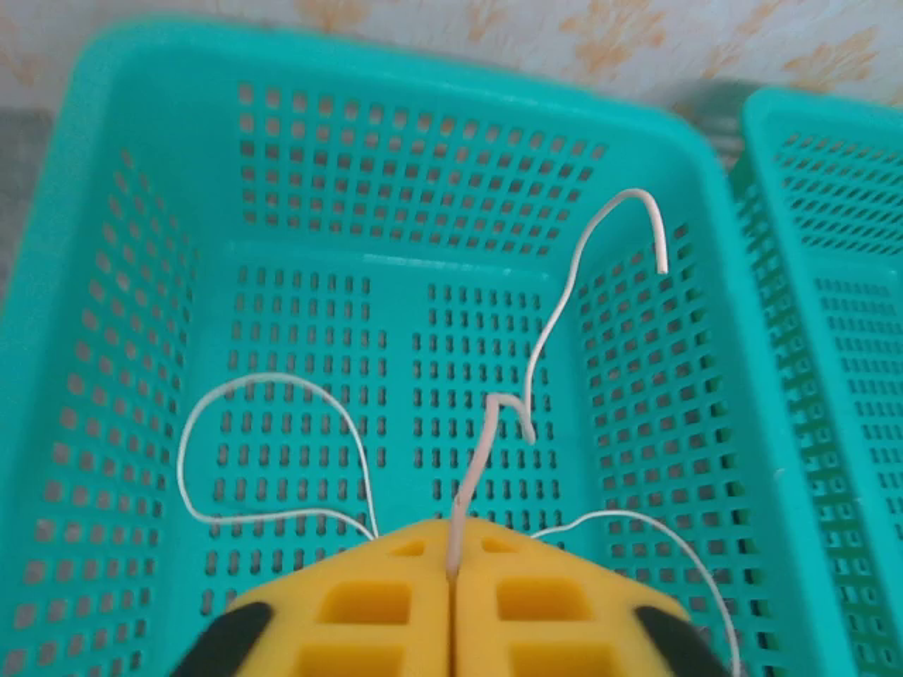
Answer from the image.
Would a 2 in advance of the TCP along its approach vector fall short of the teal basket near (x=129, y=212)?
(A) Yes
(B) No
A
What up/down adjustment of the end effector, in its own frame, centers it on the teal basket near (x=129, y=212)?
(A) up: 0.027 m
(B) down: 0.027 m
A
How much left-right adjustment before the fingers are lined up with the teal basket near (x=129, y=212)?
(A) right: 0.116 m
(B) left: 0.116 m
B
